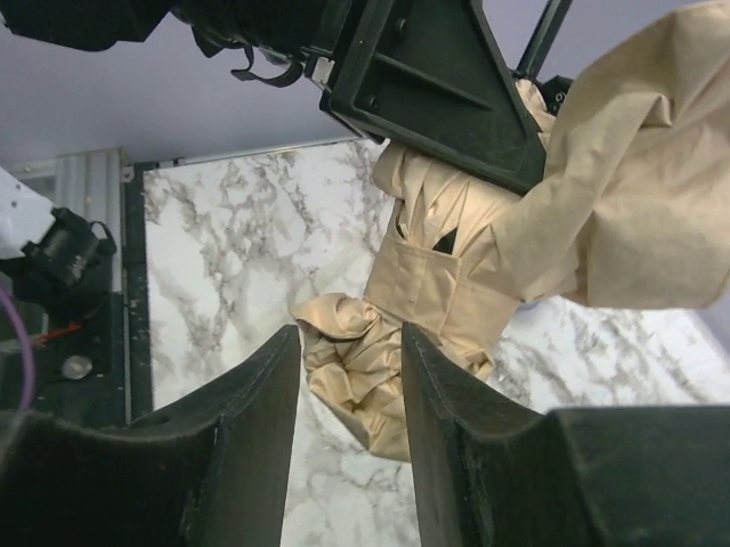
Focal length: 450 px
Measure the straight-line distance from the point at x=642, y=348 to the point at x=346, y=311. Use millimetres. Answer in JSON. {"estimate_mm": 546}
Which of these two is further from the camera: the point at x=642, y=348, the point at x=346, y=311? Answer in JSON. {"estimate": "point at x=642, y=348"}
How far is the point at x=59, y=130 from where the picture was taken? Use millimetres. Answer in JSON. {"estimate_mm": 666}
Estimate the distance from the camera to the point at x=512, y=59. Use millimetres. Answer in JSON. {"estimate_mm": 814}
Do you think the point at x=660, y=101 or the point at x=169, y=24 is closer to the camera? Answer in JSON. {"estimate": "point at x=660, y=101"}
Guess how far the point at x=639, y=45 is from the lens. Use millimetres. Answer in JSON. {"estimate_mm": 118}
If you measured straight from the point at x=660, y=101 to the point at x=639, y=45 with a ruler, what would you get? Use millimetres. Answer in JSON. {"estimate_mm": 17}
